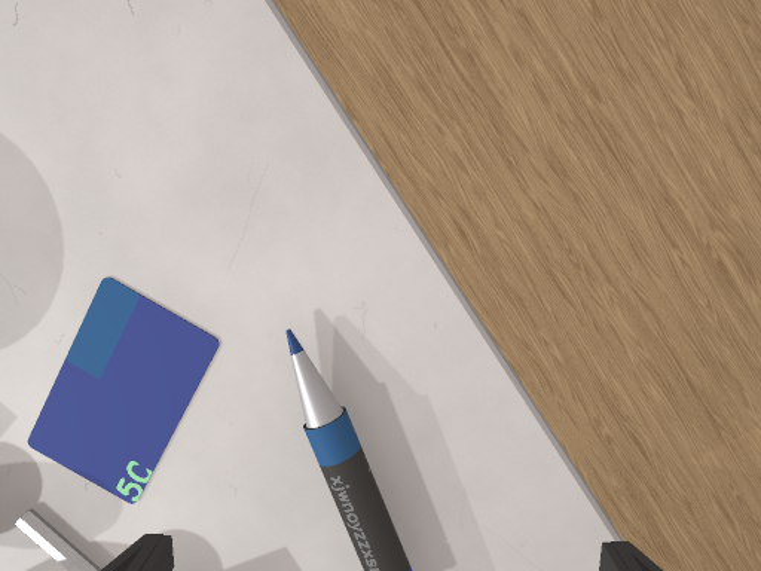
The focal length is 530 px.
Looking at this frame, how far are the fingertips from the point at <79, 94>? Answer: 19.5 centimetres
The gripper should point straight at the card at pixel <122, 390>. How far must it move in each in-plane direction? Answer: Left by 11.0 centimetres / up by 0.0 centimetres
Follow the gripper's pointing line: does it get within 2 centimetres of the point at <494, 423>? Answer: No
